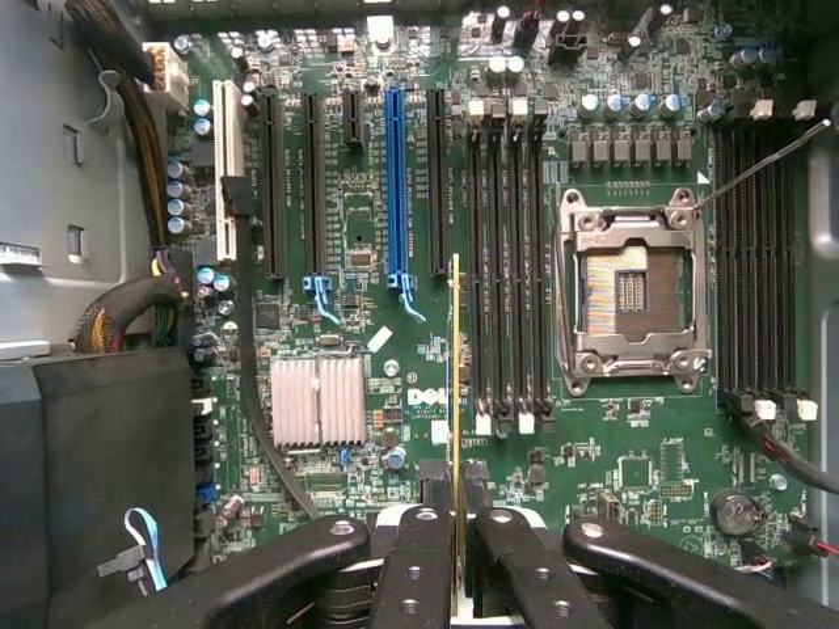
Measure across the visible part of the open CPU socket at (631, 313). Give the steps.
True size ≈ 8.4 cm
Edge pixels: (629, 207), (633, 375)
Size in the image = sqrt((633 - 629)^2 + (375 - 207)^2) = 168 px
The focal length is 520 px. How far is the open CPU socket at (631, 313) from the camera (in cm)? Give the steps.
Distance = focal length * true size / size in the image = 520 * 8.4 / 168 = 26.0 cm
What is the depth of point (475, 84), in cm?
26.1
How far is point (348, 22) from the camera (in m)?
0.260
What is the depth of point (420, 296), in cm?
26.3
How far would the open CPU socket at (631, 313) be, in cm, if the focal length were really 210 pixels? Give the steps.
Distance = focal length * true size / size in the image = 210 * 8.4 / 168 = 10.5 cm
